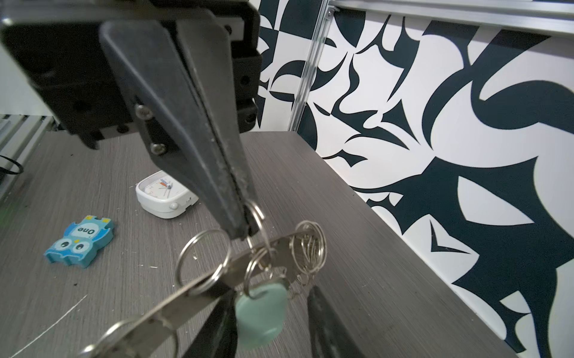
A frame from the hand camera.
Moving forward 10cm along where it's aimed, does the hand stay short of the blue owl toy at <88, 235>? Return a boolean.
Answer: true
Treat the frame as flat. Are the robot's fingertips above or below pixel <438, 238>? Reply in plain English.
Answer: The robot's fingertips appear below pixel <438, 238> in the frame.
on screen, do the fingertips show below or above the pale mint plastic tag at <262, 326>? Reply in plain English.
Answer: In the photo, the fingertips are above the pale mint plastic tag at <262, 326>.
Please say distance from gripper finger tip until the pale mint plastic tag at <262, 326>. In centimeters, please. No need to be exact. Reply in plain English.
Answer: Right now, the pale mint plastic tag at <262, 326> is 3cm from the gripper tips.
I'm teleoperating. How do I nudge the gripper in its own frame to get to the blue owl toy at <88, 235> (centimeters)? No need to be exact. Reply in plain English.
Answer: The hand-frame displacement from the fingertips to the blue owl toy at <88, 235> is 27cm to the left, 11cm down and 17cm forward.
